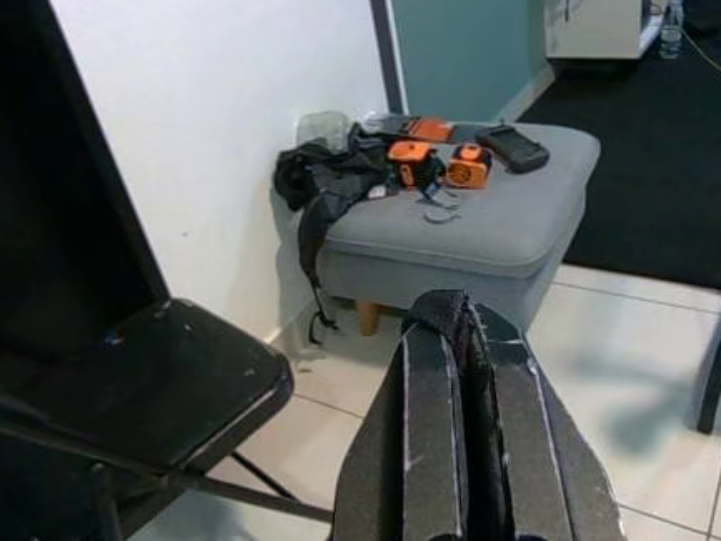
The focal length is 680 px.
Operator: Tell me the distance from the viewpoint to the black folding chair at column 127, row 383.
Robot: 96.6 centimetres.
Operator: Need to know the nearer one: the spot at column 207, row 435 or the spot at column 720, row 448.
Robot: The spot at column 207, row 435.
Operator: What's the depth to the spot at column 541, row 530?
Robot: 6.7 centimetres.
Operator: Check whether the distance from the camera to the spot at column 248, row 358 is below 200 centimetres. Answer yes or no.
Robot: Yes.
